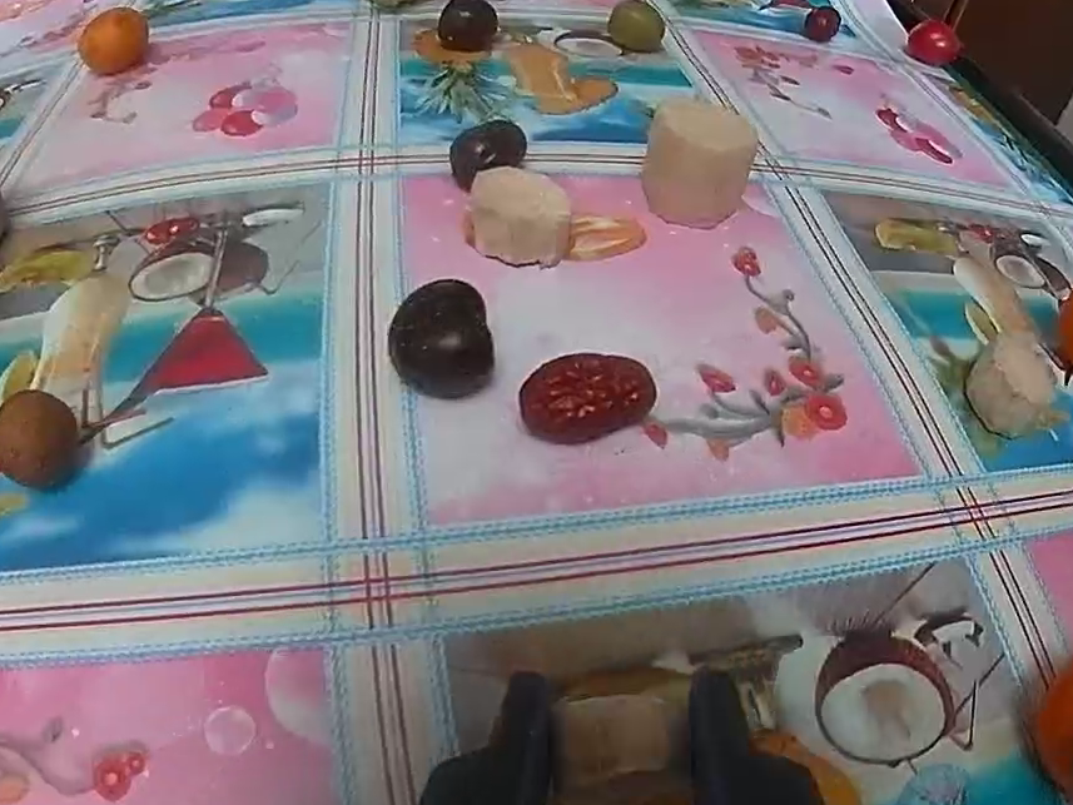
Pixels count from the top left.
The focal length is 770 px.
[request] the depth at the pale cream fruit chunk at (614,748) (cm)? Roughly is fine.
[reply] Relative to the camera, the pale cream fruit chunk at (614,748) sits at a depth of 11 cm.
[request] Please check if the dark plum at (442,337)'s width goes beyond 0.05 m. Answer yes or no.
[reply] No.
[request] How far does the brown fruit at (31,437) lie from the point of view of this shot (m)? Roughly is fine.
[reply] The brown fruit at (31,437) has a depth from the camera of 0.13 m.
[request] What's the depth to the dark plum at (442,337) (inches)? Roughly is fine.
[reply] The range from the camera to the dark plum at (442,337) is 6 in.
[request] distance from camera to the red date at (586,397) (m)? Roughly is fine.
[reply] The distance between the lens and the red date at (586,397) is 0.16 m.
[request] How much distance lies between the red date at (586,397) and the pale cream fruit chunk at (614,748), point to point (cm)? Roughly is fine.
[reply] Straight-line distance, the red date at (586,397) to the pale cream fruit chunk at (614,748): 8 cm.
